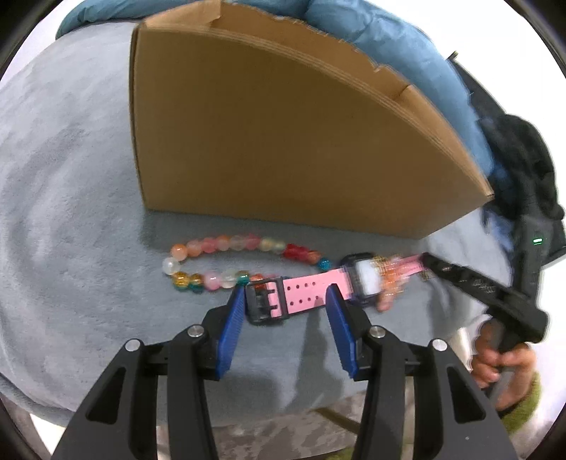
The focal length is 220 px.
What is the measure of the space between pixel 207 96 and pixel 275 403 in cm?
15.6

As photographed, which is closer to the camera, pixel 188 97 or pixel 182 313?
pixel 188 97

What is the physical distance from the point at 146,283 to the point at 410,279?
22.7 cm

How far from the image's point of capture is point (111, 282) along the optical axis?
92 millimetres

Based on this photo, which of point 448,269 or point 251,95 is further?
point 448,269

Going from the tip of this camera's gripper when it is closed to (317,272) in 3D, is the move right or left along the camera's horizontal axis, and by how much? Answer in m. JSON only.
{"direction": "right", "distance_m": 0.025}

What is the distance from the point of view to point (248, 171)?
10.2 centimetres

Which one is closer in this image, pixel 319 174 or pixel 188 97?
pixel 188 97

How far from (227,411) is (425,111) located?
37.5 centimetres

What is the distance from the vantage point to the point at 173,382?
0.153 ft

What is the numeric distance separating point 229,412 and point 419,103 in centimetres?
39.0

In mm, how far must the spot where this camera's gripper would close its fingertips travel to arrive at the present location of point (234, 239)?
46

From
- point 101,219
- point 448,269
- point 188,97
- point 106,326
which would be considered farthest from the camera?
point 448,269

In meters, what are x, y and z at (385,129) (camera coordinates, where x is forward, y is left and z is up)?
(0.079, -0.045, 0.048)

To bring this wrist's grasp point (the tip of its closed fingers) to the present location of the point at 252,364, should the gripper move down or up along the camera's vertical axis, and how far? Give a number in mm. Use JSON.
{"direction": "down", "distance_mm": 36}

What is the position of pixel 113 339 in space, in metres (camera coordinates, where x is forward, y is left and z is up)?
(0.080, 0.091, -0.054)

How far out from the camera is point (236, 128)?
0.253ft

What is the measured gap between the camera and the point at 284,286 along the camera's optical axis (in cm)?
12.6

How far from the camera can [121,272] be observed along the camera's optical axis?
0.097 m

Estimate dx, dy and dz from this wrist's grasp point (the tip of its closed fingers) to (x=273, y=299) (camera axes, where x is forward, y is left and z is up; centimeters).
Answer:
(-1.2, 0.5, 0.1)

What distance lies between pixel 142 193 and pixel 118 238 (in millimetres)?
31

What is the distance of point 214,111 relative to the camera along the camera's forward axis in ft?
0.224

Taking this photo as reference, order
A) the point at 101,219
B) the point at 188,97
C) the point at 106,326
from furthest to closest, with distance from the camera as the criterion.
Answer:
the point at 101,219 > the point at 106,326 > the point at 188,97

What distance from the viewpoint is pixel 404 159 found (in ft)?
0.322

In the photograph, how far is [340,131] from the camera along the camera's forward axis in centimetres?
8.2

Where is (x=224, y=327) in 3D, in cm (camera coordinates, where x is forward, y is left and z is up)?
(7.7, 2.2, -3.4)

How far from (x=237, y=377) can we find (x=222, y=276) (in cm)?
6.0
